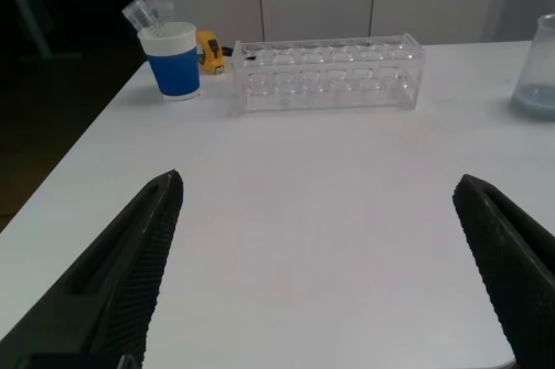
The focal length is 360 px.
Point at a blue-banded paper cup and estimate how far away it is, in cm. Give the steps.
Position in the image: (170, 47)
Opposite edges: (164, 25), (186, 99)
Span in the image = √((186 − 164)² + (99 − 25)²) = 77 px
Actual span ≈ 10.6 cm
Depth = focal length × actual span / span in the image = 360 × 10.6 / 77 = 49.6 cm
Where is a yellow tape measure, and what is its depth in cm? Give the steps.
Position in the image: (211, 61)
Opposite edges: (209, 30), (211, 72)
Span in the image = √((211 − 209)² + (72 − 30)²) = 42 px
Actual span ≈ 6.5 cm
Depth = focal length × actual span / span in the image = 360 × 6.5 / 42 = 55.7 cm
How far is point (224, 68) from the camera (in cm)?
60.1
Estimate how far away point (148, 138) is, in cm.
43.9
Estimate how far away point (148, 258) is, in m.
0.09
